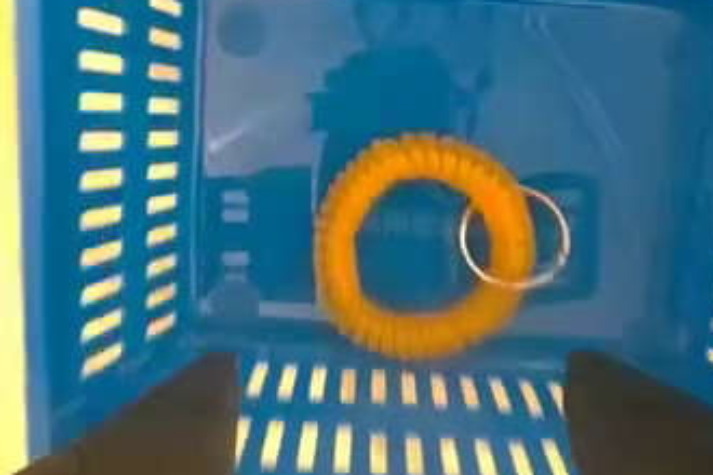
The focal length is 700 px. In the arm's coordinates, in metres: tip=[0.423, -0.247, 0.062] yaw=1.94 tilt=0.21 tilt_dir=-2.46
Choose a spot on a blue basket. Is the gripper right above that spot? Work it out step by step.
Blue basket: at (389, 193)
Where the gripper would land: (399, 299)
Offset right in the image ≈ -0.003 m
Offset up in the image ≈ 0.026 m
Image right, in the arm's axes = (cos(yaw), sin(yaw)) = (cos(1.94), sin(1.94)) = (-0.361, 0.933)
Image up, in the arm's axes = (-sin(yaw), cos(yaw)) = (-0.933, -0.361)
Move = offset right × image right + offset up × image up = -0.003 × (-0.361, 0.933) + 0.026 × (-0.933, -0.361) = (-0.023, -0.012) m
New position = tip + move = (0.423, -0.247) + (-0.023, -0.012) = (0.400, -0.259) m
Length of the move = √((-0.023)² + (-0.012)²) = 0.026 m
Lined up (within 0.02 m)? 0.026 ≥ 0.02, so no
